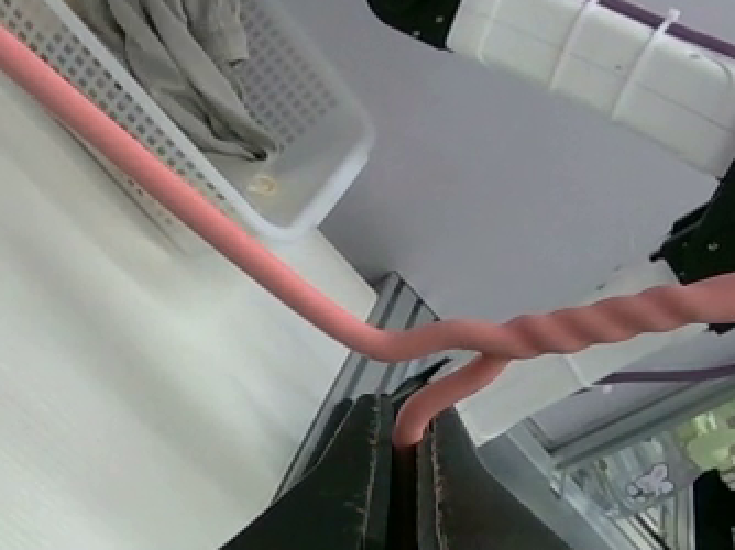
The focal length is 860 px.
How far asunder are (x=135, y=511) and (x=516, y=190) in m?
0.477

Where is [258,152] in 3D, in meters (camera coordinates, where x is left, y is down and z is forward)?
(0.084, -0.094, 0.675)

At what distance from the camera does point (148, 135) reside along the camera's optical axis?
2.047ft

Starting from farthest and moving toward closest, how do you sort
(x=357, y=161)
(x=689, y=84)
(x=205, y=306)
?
(x=357, y=161) → (x=205, y=306) → (x=689, y=84)

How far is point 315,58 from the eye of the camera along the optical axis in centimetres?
81.9

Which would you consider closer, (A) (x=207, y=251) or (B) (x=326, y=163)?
(A) (x=207, y=251)

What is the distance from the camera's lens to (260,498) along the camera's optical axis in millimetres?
637

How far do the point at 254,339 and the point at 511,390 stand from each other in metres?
0.245

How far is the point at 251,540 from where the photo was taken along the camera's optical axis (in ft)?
0.283

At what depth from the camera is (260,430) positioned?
0.673m

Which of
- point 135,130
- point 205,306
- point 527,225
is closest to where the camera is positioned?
point 135,130

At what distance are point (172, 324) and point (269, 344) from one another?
3.88 inches

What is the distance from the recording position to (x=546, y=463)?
0.947 m

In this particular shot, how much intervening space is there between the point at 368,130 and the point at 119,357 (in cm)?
33.8

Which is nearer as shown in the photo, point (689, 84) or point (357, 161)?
point (689, 84)

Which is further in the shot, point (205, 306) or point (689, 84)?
point (205, 306)

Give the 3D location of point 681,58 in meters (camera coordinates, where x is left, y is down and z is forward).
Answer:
(-0.169, -0.117, 0.461)

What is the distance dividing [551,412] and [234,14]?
54.8 centimetres

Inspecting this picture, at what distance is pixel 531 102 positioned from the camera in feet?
2.616

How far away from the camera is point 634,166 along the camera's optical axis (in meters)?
0.799

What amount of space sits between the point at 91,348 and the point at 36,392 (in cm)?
5.7

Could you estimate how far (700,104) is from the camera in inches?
18.15

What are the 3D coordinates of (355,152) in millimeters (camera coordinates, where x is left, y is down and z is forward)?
(10, -110, 787)
